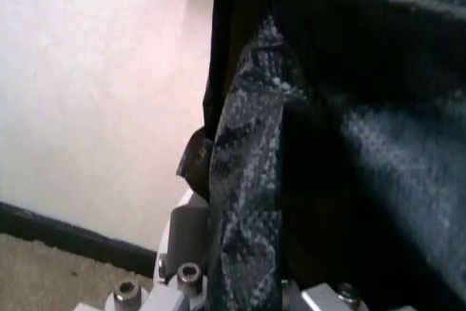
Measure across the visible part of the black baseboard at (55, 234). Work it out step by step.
Actual span: about 4.0 cm
Endpoints: (52, 245), (59, 221)
Apparent span = sqrt((59 - 52)^2 + (245 - 221)^2) = 25 px
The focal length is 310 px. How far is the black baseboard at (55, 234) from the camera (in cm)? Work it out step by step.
Distance from the camera = focal length * actual span / apparent span = 310 * 4.0 / 25 = 49.6 cm
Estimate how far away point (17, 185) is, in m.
0.484
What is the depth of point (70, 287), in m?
0.518
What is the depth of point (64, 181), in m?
0.475
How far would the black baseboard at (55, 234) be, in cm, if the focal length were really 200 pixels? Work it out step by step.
Distance from the camera = focal length * actual span / apparent span = 200 * 4.0 / 25 = 32.0 cm
